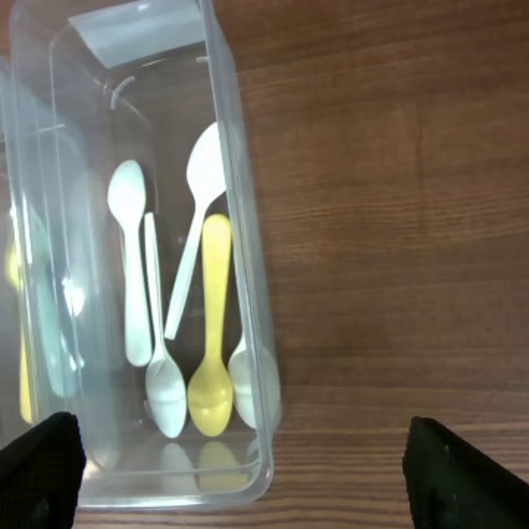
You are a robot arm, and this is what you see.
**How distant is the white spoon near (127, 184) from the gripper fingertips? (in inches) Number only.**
12.2

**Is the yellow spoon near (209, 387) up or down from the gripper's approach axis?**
down

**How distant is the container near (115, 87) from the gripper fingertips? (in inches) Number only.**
14.2

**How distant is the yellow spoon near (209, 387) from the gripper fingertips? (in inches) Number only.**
9.9

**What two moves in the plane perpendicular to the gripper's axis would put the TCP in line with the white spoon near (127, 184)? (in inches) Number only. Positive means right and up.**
-3.6, -1.1

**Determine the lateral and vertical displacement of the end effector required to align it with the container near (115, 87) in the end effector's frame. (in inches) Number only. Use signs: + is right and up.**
-4.2, 1.6

